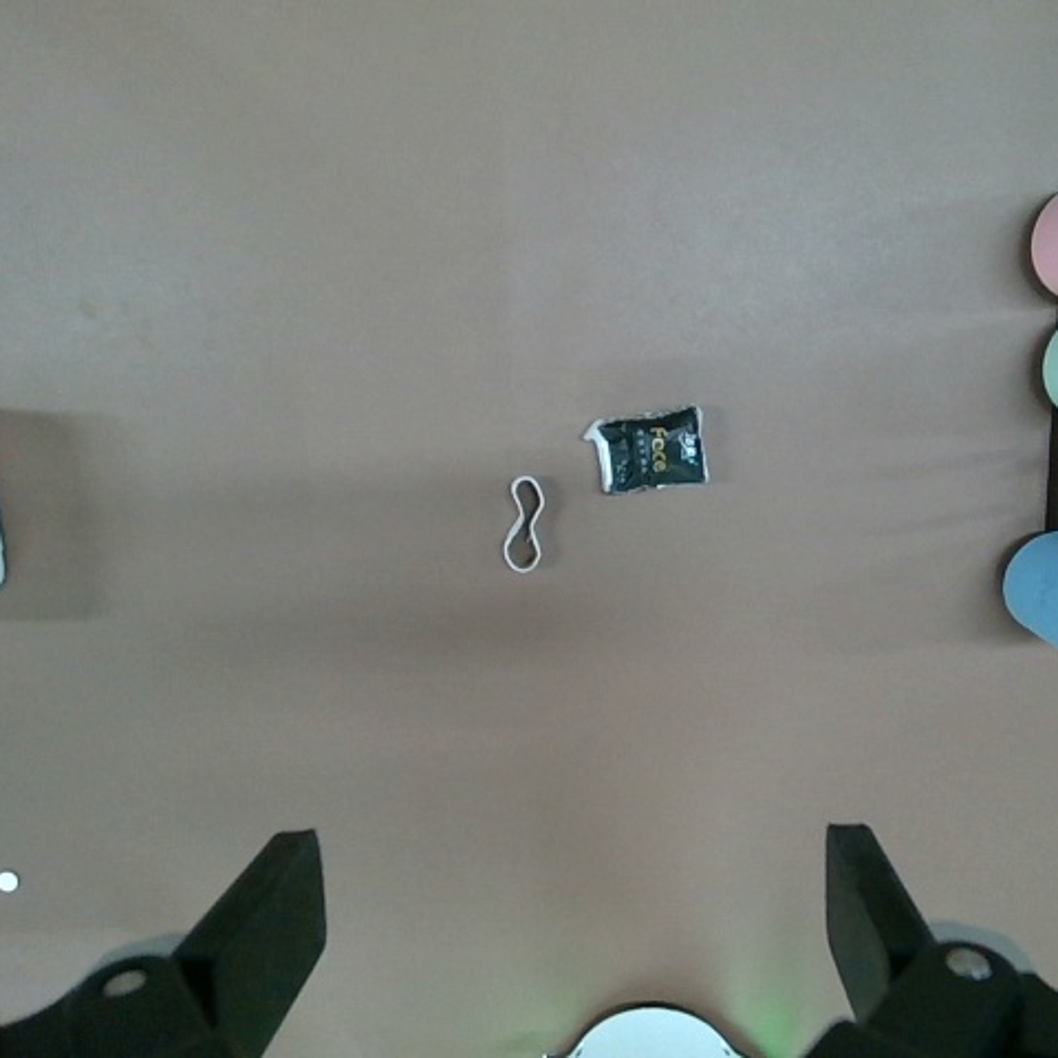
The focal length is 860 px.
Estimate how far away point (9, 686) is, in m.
0.669
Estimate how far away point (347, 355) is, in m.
0.607
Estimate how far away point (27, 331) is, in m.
0.605
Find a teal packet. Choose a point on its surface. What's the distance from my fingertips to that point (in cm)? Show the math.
Where the fingertips would meet: pixel (575, 843), depth ~ 16.4 cm
Teal packet: pixel (653, 450), depth ~ 59.2 cm
Ahead = object depth - fingertip depth = 59.2 - 16.4 = 42.8 cm
Right of the fingertips ~ 2.6 cm
Down from the fingertips ~ -11.6 cm
Distance = sqrt(ahead**2 + right**2 + down**2) = sqrt(42.8**2 + 2.6**2 + (-11.6)**2) = 44.4 cm
